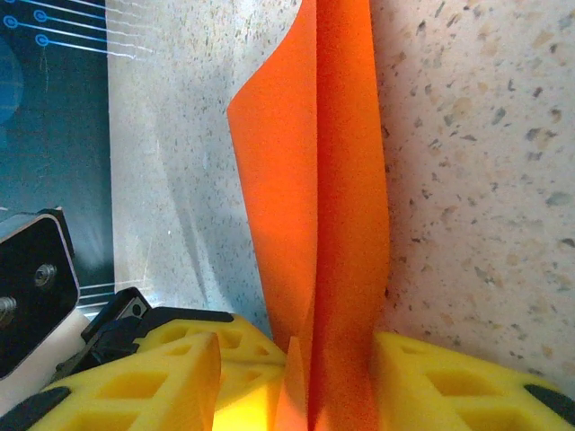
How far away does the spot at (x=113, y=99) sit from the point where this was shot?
Its depth is about 53.9 centimetres.

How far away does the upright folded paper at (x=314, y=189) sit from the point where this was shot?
Its depth is about 11.9 centimetres.

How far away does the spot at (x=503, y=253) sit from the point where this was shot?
Its depth is about 7.4 centimetres.

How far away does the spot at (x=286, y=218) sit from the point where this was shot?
Its depth is about 13.9 centimetres.

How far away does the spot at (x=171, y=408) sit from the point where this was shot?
Its depth is about 6.1 centimetres.

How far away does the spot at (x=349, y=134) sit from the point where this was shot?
Its depth is about 10.3 centimetres.

